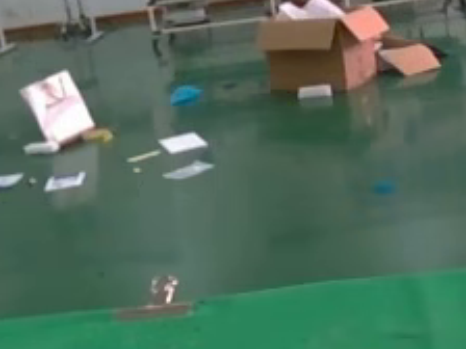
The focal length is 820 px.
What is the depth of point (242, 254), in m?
2.670
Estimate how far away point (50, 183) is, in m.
3.419
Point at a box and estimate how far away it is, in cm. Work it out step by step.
Location: (311, 50)
Endpoints: (266, 59), (376, 46)
Size in the image = √((376 − 266)² + (59 − 46)²) = 111 px
Physical size ≈ 58.2 cm
Distance = focal length × physical size ÷ size in the image = 820 × 58.2 ÷ 111 = 429.9 cm
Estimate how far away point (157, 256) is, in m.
2.707
